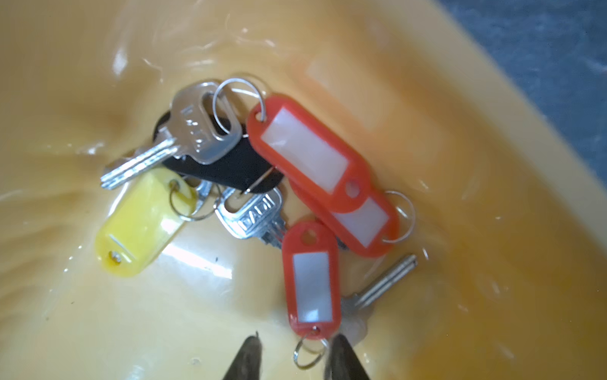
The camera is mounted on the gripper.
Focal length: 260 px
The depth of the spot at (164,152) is 8.8cm.
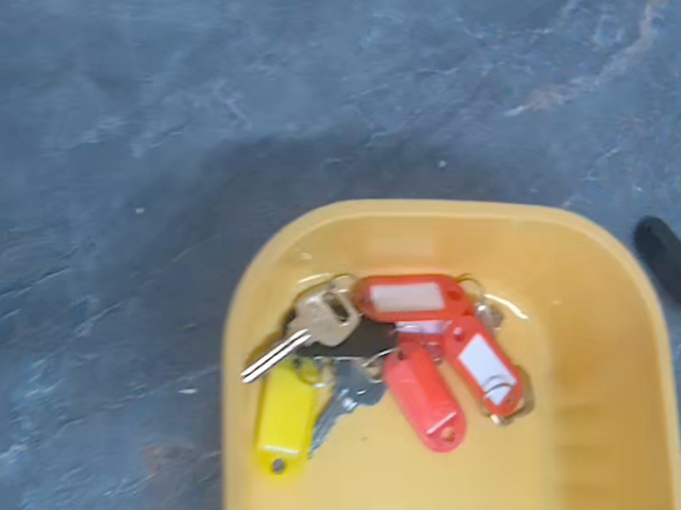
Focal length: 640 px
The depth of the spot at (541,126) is 32.3cm.
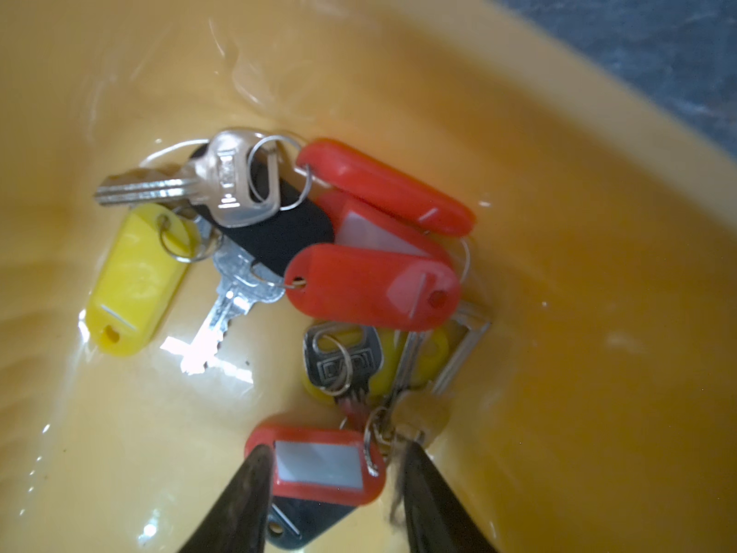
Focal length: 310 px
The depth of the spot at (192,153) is 7.9cm.
